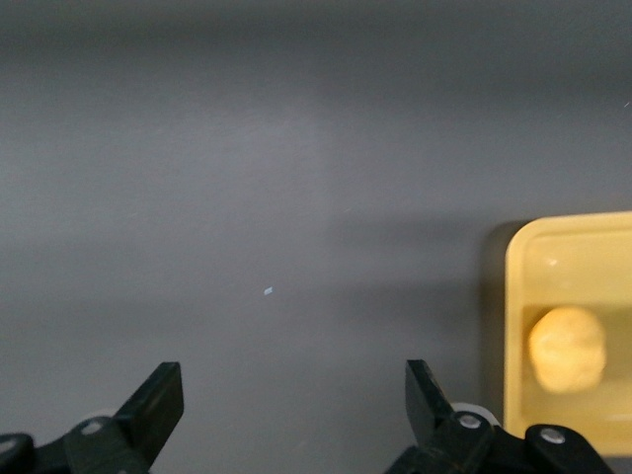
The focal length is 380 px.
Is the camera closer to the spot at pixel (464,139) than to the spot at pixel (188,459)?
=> yes
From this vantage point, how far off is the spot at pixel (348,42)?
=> Roughly 364 mm from the viewpoint.
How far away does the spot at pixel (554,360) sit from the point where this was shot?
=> Maybe 357 mm.
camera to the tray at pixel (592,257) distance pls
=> Looks like 373 mm.
